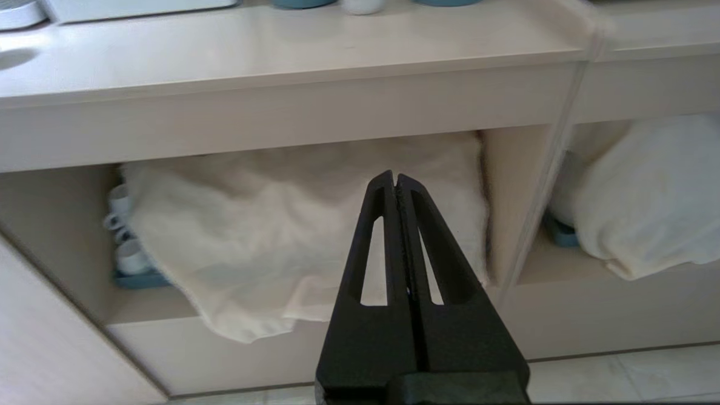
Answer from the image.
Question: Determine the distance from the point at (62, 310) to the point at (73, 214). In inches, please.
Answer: around 6.8 inches

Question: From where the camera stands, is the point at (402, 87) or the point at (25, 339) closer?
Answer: the point at (402, 87)

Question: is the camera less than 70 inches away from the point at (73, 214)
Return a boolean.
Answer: true

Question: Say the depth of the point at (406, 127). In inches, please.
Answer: around 20.2 inches

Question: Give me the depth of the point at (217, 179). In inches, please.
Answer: around 30.7 inches

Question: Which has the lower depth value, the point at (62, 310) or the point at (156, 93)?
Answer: the point at (156, 93)

